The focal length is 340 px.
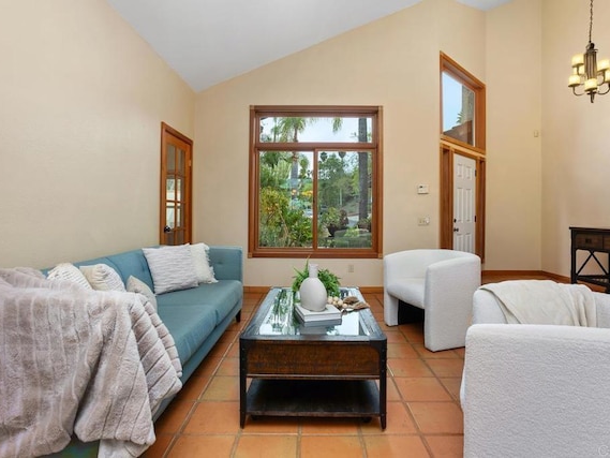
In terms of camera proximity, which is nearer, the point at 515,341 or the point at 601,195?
the point at 515,341

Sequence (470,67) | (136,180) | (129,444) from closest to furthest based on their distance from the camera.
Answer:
(129,444) → (136,180) → (470,67)

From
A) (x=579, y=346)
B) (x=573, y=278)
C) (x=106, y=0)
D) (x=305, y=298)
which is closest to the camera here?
(x=579, y=346)

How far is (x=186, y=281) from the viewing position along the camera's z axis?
113 inches

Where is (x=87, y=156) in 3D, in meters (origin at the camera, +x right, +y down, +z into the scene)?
(-1.56, -0.52, 2.44)

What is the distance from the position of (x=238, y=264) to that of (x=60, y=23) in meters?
2.26

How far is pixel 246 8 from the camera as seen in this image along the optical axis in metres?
3.33

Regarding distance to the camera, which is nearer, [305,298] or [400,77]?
[305,298]

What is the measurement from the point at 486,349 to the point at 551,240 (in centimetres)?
551

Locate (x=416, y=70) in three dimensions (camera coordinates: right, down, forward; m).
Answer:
(1.50, -2.13, 4.48)

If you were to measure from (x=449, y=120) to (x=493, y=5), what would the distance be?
7.29ft

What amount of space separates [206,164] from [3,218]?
2.97 meters

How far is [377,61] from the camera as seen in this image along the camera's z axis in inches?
178

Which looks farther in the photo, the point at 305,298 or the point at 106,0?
the point at 106,0

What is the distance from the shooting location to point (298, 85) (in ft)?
14.9

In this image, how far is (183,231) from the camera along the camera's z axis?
4.34 m

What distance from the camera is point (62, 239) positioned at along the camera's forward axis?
2.20 metres

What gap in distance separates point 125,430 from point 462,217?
5.21 metres

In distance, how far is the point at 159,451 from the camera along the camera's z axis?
156cm

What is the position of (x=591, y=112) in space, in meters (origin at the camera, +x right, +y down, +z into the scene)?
(3.98, -1.62, 4.59)

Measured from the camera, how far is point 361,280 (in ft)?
15.0

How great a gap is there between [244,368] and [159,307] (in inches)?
38.5

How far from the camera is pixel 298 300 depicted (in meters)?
2.37
